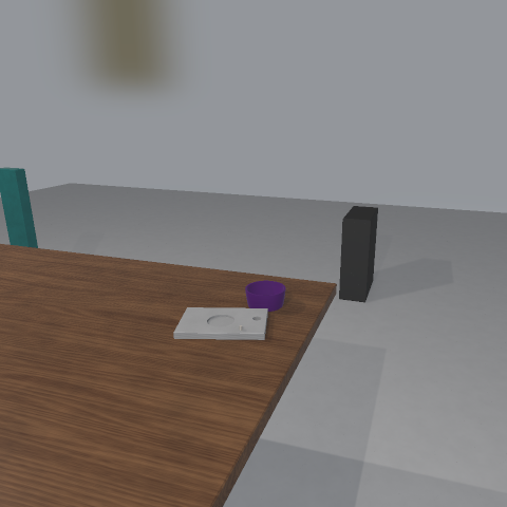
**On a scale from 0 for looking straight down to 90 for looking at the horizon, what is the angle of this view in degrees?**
72°

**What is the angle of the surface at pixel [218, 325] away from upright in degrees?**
84°

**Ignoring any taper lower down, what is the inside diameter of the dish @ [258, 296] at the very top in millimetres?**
82 millimetres

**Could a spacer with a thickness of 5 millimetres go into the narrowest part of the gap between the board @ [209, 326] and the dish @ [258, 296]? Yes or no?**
yes

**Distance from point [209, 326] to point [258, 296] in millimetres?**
130 millimetres

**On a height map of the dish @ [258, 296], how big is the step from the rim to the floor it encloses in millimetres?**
32 millimetres

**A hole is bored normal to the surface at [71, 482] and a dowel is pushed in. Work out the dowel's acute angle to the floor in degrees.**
90°

